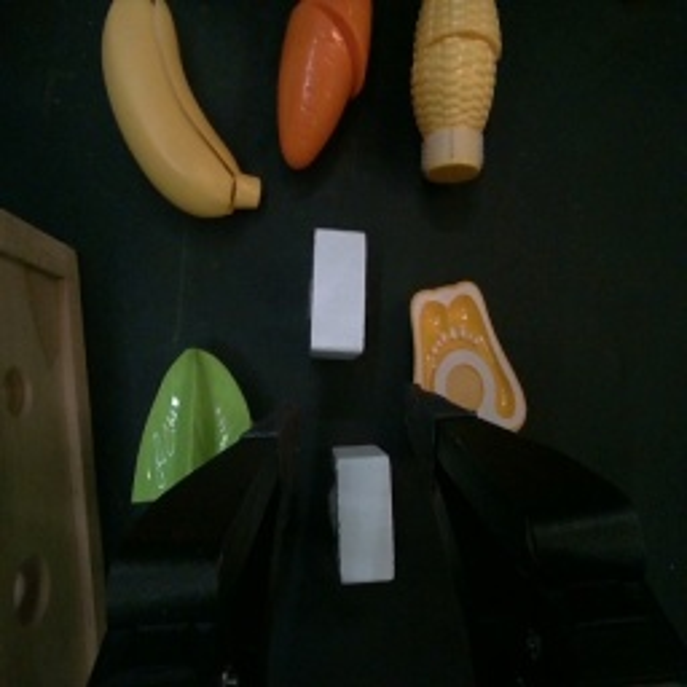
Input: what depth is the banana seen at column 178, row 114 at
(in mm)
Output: 170 millimeters
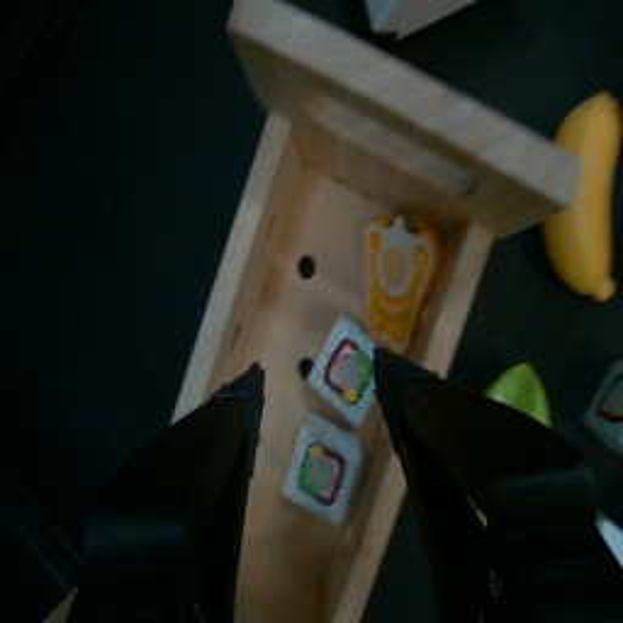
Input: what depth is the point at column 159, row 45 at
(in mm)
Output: 267 millimeters
